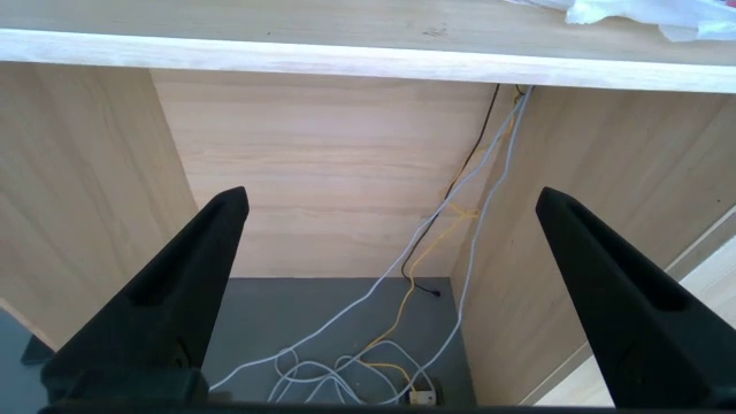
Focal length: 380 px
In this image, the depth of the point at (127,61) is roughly 9.7 inches.
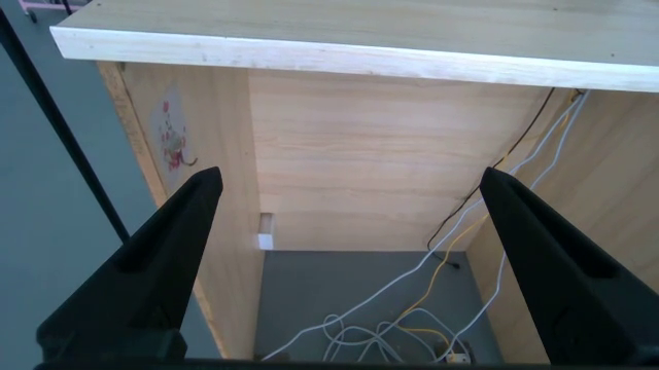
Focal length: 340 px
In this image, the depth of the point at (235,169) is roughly 25.3 inches.
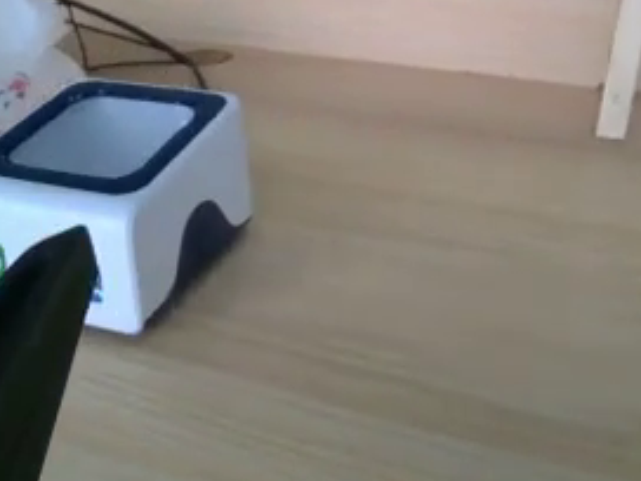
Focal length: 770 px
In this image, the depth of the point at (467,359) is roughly 11.9 inches.
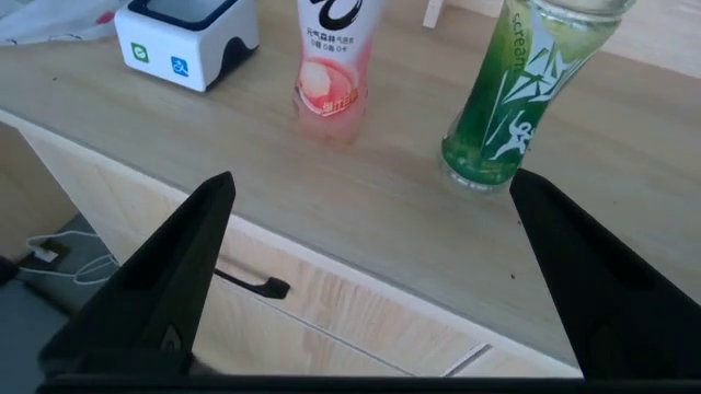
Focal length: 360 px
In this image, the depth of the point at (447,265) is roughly 10.8 inches.
